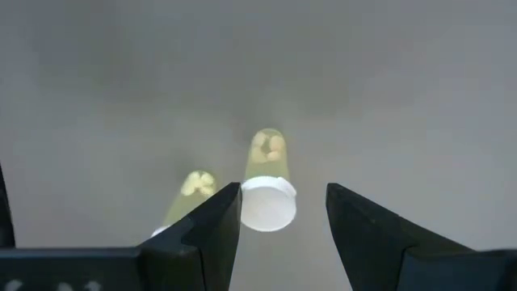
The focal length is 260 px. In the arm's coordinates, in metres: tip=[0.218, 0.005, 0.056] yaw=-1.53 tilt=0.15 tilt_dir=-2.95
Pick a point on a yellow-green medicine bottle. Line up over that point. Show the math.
Yellow-green medicine bottle: at (268, 213)
Spot straight below the gripper: (285, 193)
Error right in the picture: about -0.007 m
Error up in the picture: about -0.005 m
Picture right, in the arm's axes = (cos(yaw), sin(yaw)) = (cos(-1.53), sin(-1.53)) = (0.041, -0.999)
Picture up, in the arm's axes = (-sin(yaw), cos(yaw)) = (0.999, 0.041)
Move = error right * picture right + error up * picture up = -0.007 * (0.041, -0.999) + (-0.005) * (0.999, 0.041) = (-0.005, 0.007) m
Target = tip + move = (0.218, 0.005) + (-0.005, 0.007) = (0.213, 0.012) m
Distance to move = sqrt((-0.005)^2 + 0.007^2) = 0.009 m
Already lined up (within 0.02 m)? 0.009 < 0.02, so yes
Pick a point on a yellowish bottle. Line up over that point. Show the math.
Yellowish bottle: at (198, 190)
Spot straight below the gripper: (285, 193)
Error right in the picture: about -0.048 m
Error up in the picture: about -0.032 m
Picture right, in the arm's axes = (cos(yaw), sin(yaw)) = (cos(-1.53), sin(-1.53)) = (0.041, -0.999)
Picture up, in the arm's axes = (-sin(yaw), cos(yaw)) = (0.999, 0.041)
Move = error right * picture right + error up * picture up = -0.048 * (0.041, -0.999) + (-0.032) * (0.999, 0.041) = (-0.034, 0.047) m
Target = tip + move = (0.218, 0.005) + (-0.034, 0.047) = (0.184, 0.052) m
Distance to move = sqrt((-0.034)^2 + 0.047^2) = 0.058 m
Already lined up (within 0.02 m)? 0.058 >= 0.02, so no
